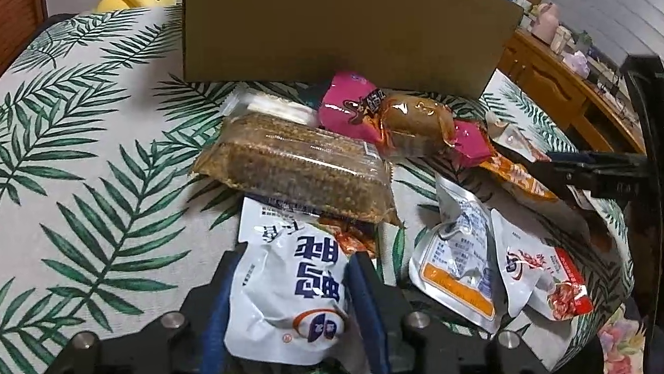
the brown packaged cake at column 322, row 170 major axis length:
8.8 centimeters.
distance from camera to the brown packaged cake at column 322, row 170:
14.1 centimeters.
